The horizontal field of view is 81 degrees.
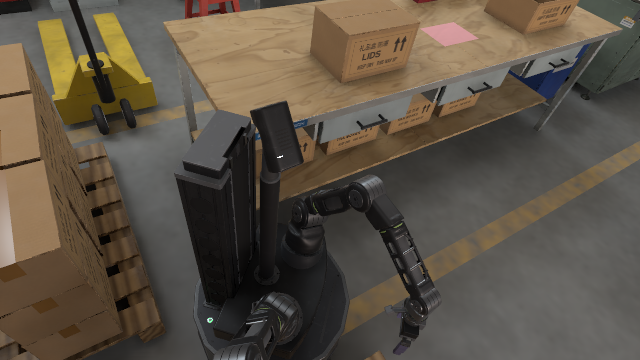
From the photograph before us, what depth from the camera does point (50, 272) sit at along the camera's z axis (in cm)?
98.6

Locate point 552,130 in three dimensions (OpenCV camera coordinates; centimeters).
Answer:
(174.8, -37.2, 280.8)

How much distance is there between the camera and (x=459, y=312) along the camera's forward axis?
1.741 metres

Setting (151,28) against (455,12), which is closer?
(455,12)

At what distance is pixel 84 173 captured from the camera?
1852 millimetres

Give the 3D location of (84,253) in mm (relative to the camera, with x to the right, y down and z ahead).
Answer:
(-764, 239, 1212)

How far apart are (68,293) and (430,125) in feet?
6.492

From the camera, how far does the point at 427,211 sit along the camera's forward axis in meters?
2.126

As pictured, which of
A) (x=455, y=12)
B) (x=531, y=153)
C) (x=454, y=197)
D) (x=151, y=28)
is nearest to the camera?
(x=455, y=12)

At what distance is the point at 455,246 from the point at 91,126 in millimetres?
2217

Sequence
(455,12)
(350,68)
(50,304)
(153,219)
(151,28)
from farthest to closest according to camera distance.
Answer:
(151,28) → (455,12) → (153,219) → (350,68) → (50,304)

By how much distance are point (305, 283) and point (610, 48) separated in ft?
10.153

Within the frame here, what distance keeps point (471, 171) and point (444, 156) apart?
0.193m

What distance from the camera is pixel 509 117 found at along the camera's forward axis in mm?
2852

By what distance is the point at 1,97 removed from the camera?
1.292 metres

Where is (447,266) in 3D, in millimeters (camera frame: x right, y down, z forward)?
(648, 440, 1899)

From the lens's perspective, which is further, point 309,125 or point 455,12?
point 455,12

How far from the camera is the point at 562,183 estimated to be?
242.5 centimetres

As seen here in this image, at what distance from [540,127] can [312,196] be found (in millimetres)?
2275

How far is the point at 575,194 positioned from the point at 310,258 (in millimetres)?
1959

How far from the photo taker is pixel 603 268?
2012mm

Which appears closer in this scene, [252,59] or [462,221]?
[252,59]

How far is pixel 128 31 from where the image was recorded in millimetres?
2998
